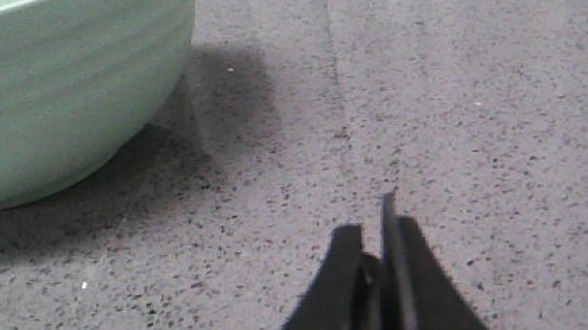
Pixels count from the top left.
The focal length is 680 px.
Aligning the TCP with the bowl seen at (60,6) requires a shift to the left.
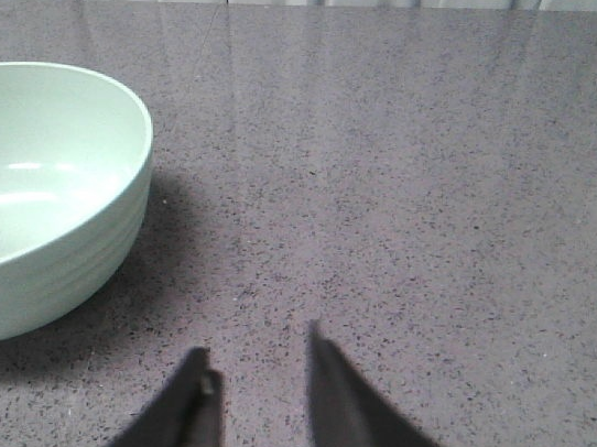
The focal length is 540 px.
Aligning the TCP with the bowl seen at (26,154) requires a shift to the left.
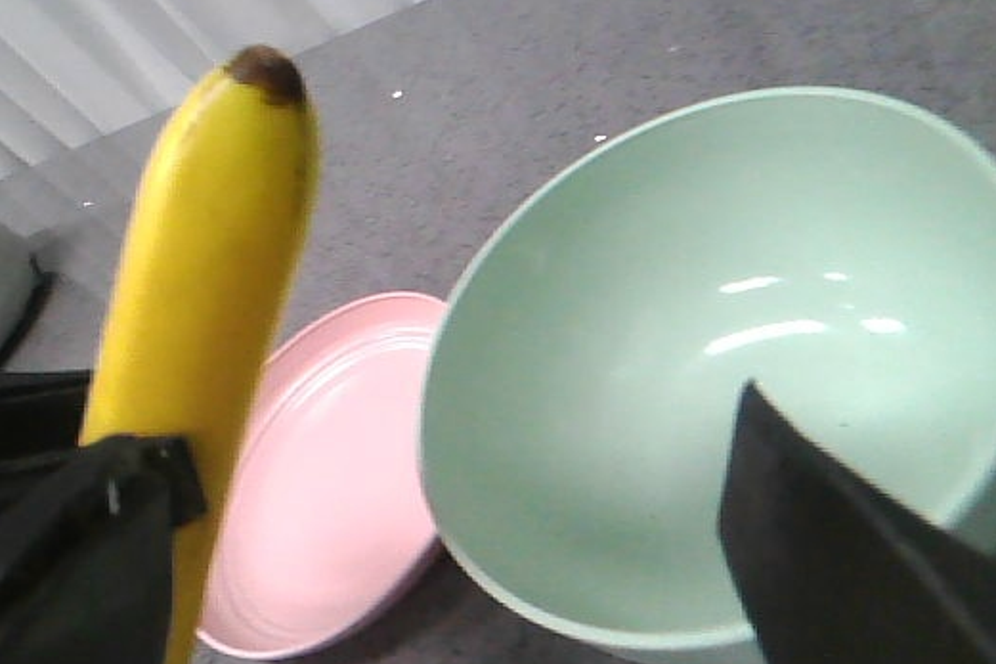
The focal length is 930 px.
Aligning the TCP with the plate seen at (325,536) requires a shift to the left.
